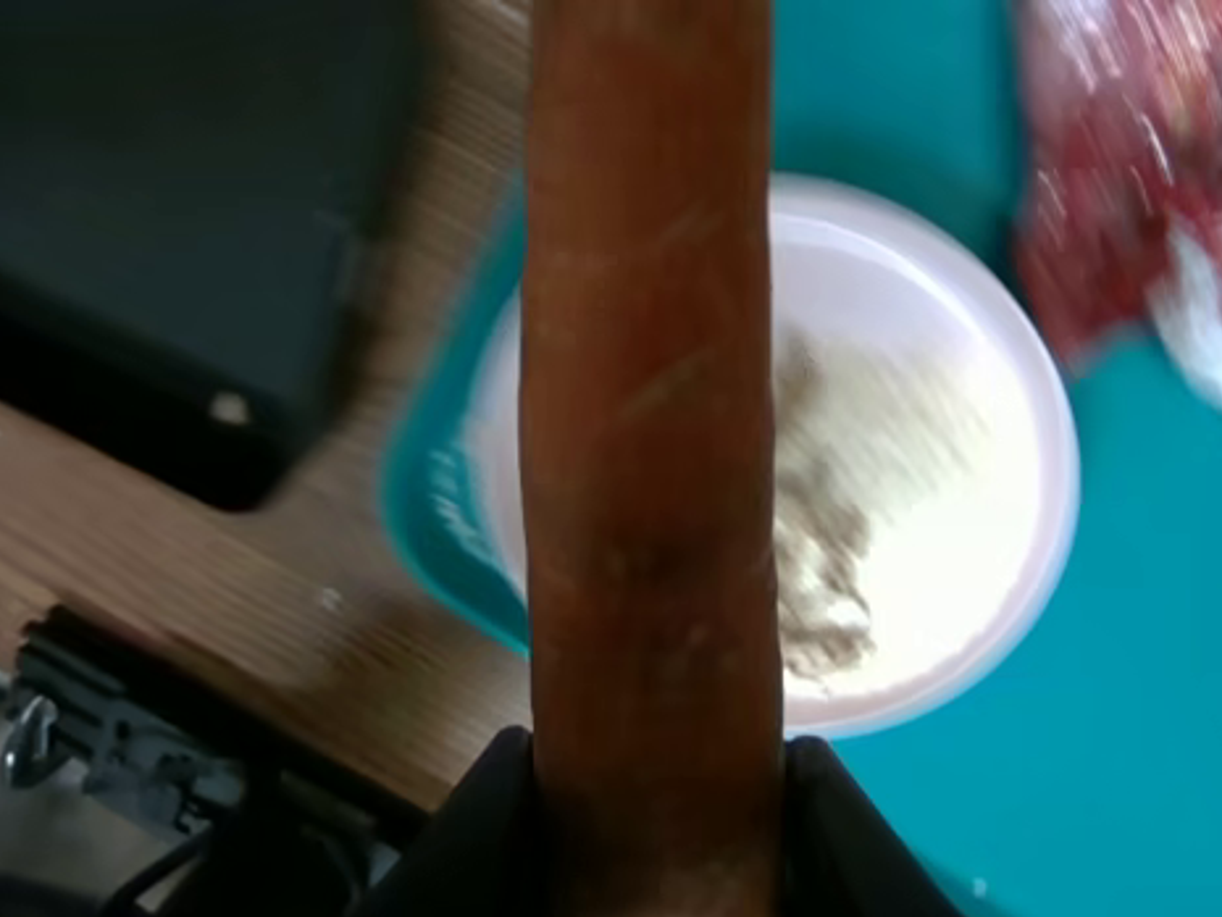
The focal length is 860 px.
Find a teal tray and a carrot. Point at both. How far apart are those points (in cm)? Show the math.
Teal tray: at (1212, 773), depth ~ 29.8 cm
Carrot: at (645, 390), depth ~ 7.9 cm
Gap across the image ~ 22.6 cm
Depth gap = 29.8 - 7.9 = 21.9 cm
Total distance = sqrt(gap across the image**2 + depth gap**2) = sqrt(22.6**2 + 21.9**2) = 31.5 cm
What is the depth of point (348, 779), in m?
0.38
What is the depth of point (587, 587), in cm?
8.0
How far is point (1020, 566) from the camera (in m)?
0.27
